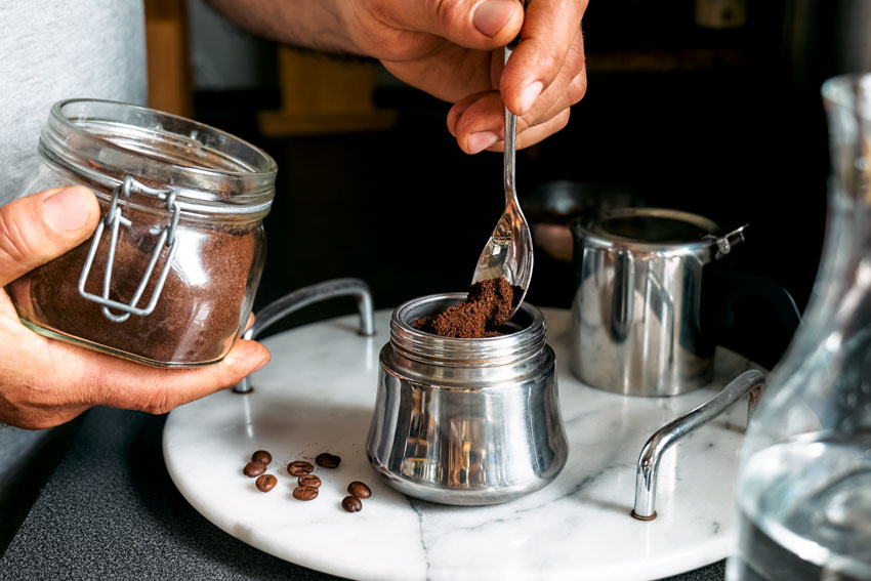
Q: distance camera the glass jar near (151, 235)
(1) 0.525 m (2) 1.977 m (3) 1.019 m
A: (1) 0.525 m
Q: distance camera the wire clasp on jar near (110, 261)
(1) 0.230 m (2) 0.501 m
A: (2) 0.501 m
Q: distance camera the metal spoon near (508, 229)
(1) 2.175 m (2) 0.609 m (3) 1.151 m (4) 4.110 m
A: (2) 0.609 m
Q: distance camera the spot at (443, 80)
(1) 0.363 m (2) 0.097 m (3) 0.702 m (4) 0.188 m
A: (3) 0.702 m
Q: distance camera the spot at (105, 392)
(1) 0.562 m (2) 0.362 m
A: (1) 0.562 m
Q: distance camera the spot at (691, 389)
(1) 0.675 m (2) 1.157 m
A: (1) 0.675 m
